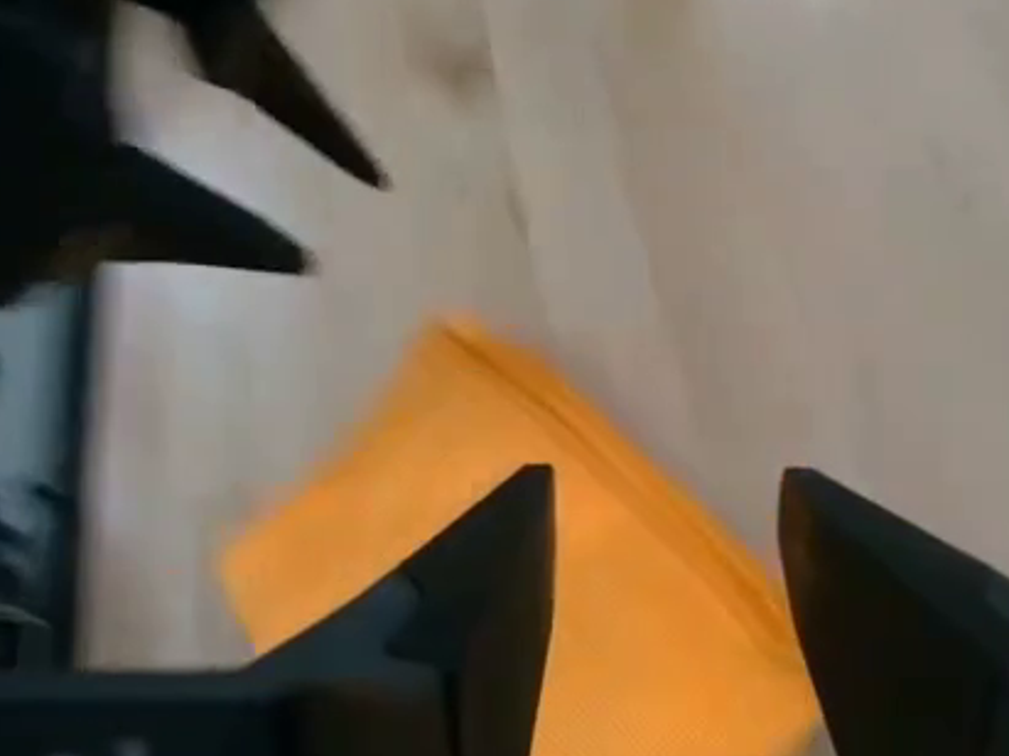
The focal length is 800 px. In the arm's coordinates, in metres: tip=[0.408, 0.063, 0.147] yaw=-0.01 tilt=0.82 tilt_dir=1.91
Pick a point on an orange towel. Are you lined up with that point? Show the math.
Orange towel: pixel (676, 713)
Where the gripper would land if lowered vertically: (822, 620)
Gap right in the picture ≈ -0.045 m
Gap up in the picture ≈ -0.026 m
Picture right, in the arm's axes = (cos(yaw), sin(yaw)) = (cos(-0.01), sin(-0.01)) = (1.000, -0.010)
Picture up, in the arm's axes = (-sin(yaw), cos(yaw)) = (0.010, 1.000)
Move = gap right × picture right + gap up × picture up = -0.045 × (1.000, -0.010) + (-0.026) × (0.010, 1.000) = (-0.045, -0.026) m
Target = tip + move = (0.408, 0.063) + (-0.045, -0.026) = (0.363, 0.037) m
Length of the move = √((-0.045)² + (-0.026)²) = 0.052 m
Lined up (within 0.02 m)? 0.052 ≥ 0.02, so no
